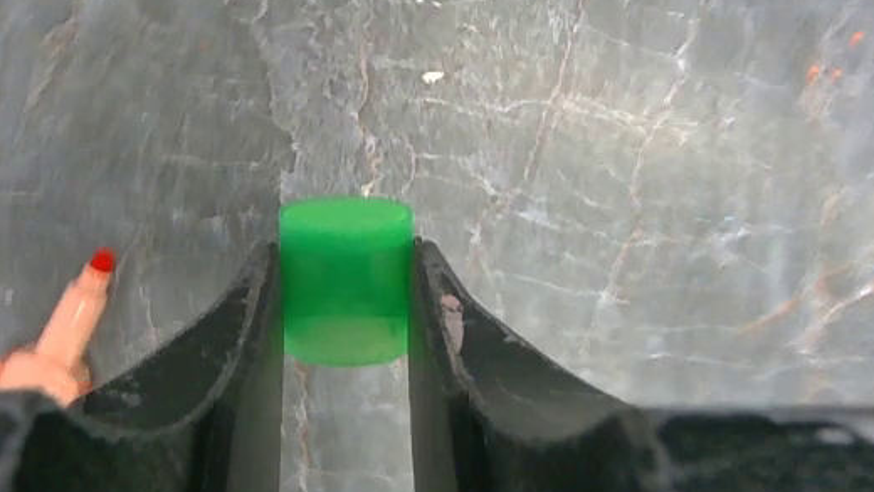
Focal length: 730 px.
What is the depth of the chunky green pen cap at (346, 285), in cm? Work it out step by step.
Physical size ≈ 3.3 cm
Opposite edges: (346, 197), (346, 365)
Size in the image = 365 − 197 = 168 px
Depth = focal length × physical size ÷ size in the image = 730 × 3.3 ÷ 168 = 14.3 cm
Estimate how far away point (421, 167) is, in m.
0.197
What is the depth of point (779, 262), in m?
0.203
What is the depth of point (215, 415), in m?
0.066
